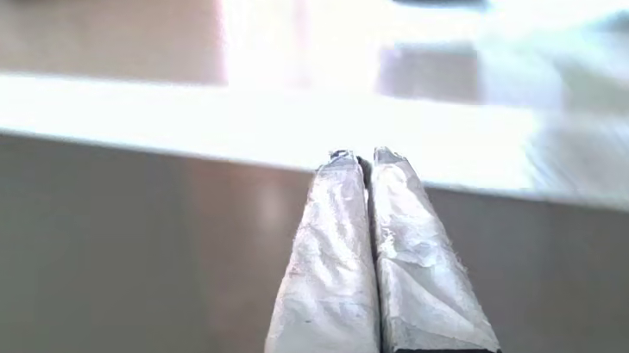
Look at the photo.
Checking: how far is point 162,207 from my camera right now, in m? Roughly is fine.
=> 1.13 m, roughly.
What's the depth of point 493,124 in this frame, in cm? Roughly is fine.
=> I'd say 25 cm.
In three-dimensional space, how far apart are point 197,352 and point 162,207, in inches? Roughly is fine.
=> Looks like 16 in.
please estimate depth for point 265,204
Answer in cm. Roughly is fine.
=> About 211 cm from the camera.
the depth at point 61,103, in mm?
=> 354 mm, roughly.
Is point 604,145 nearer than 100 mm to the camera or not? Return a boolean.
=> false
